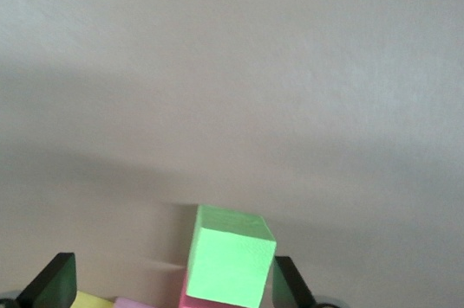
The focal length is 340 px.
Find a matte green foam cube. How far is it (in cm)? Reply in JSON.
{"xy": [232, 248], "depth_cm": 25.6}
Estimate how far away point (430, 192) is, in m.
0.303
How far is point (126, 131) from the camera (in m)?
0.300
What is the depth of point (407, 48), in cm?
27.9
